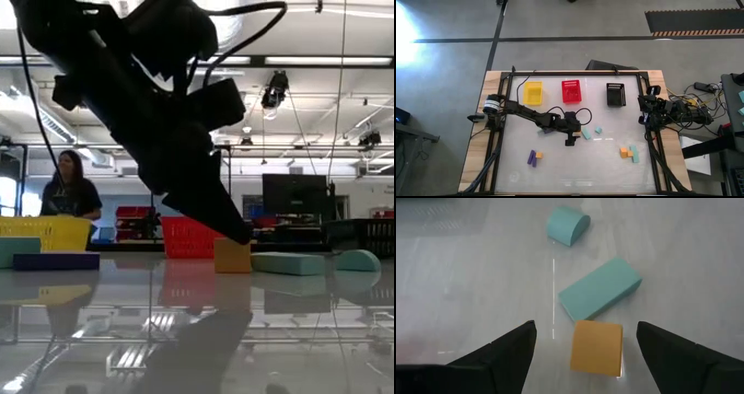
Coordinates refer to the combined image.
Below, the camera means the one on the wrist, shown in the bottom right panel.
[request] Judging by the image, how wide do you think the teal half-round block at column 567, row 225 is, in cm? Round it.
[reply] about 3 cm
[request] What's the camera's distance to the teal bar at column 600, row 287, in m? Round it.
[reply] about 0.13 m
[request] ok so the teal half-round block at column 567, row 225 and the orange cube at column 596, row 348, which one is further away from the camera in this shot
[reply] the teal half-round block
